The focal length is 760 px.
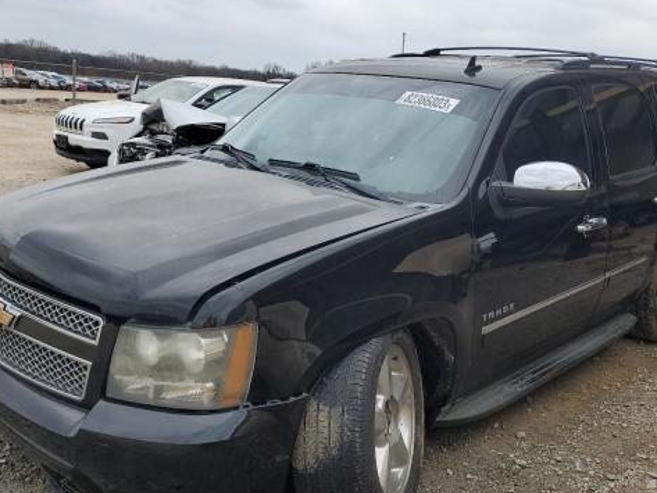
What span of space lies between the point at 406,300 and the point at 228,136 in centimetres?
178

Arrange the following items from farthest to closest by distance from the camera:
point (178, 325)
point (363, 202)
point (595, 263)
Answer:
point (595, 263), point (363, 202), point (178, 325)

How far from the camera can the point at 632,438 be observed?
3905mm

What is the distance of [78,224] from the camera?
2.77m

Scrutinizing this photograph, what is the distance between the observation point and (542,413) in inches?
162

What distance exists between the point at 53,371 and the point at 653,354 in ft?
13.6

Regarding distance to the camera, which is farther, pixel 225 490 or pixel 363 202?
pixel 363 202

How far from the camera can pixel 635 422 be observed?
409cm

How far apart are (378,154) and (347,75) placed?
2.83 feet

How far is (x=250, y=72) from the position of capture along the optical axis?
2724 inches

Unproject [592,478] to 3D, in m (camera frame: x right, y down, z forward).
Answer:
(1.22, 1.08, 3.46)

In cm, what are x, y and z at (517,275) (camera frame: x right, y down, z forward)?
(86, 13, 342)

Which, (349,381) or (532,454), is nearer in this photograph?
(349,381)

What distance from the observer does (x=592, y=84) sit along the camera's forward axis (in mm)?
4220

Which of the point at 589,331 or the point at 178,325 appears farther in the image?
the point at 589,331

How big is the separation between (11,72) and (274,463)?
157ft

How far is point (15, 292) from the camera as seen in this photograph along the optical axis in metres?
2.66

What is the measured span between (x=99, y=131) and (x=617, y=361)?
863cm

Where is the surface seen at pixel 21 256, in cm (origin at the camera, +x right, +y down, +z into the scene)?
(-104, 3, 265)

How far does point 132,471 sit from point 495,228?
5.89 feet

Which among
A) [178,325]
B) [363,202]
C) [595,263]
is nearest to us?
[178,325]

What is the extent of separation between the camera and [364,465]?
256 centimetres

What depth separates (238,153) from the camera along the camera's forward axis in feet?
12.8
